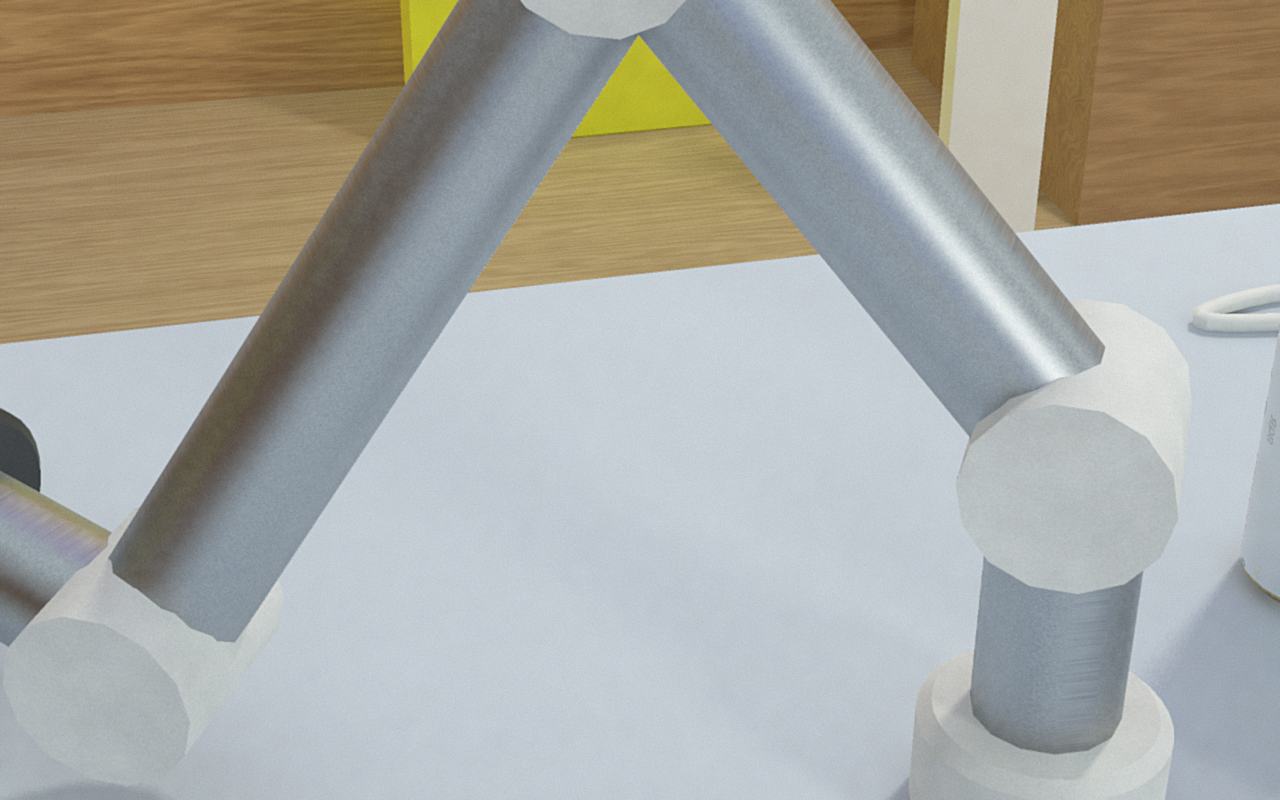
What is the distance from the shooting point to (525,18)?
0.476m

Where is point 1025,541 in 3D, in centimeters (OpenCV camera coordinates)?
(9.2, 3.4, 50.5)

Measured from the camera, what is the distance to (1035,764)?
1.772 feet

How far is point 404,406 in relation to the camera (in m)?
0.769

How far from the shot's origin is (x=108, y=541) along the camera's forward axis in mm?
554

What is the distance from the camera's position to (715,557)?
68.4 cm

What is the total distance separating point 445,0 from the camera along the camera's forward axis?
2772 mm

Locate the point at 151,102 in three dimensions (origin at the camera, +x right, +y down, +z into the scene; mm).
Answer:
(-698, -425, 3016)

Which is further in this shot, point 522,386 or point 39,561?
point 522,386

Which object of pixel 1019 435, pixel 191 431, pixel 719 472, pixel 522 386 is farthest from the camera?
pixel 522 386

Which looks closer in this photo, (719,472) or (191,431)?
(191,431)

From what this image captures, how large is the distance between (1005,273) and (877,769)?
6.58 inches

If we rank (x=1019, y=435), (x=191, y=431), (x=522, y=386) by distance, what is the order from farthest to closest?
(x=522, y=386), (x=191, y=431), (x=1019, y=435)

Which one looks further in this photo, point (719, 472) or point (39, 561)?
point (719, 472)

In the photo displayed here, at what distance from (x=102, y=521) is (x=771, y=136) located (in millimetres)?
319

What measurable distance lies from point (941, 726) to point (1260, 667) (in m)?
0.134

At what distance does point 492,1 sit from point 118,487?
0.306 meters

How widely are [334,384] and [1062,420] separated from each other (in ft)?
0.565

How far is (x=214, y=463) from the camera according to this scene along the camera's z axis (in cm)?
51.7

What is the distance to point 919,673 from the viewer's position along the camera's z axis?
2.070 feet

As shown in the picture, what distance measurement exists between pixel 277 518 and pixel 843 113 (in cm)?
17.1

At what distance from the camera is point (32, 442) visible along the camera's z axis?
59.5 cm

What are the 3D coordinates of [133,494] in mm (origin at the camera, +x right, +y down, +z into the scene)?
(-172, 32, 716)
